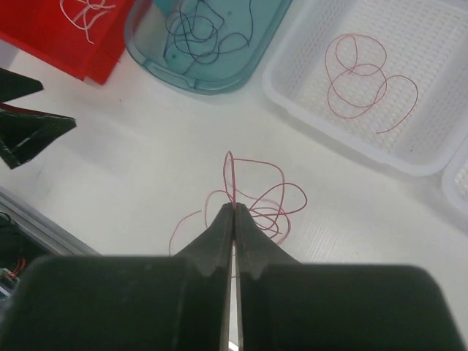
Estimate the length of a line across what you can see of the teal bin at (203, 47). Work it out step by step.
True span ≈ 23.9 cm
Opposite edges: (126, 47), (267, 47)
Span in pixels = 267 - 126 = 141 px
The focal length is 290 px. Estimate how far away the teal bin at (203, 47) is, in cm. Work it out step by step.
Distance = focal length × true span / span in pixels = 290 × 23.9 / 141 = 49.2 cm
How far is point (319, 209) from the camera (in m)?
0.466
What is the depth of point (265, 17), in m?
0.530
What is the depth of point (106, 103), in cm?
56.8
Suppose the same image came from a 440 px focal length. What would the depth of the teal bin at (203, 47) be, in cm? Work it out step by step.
Distance = focal length × true span / span in pixels = 440 × 23.9 / 141 = 74.6 cm
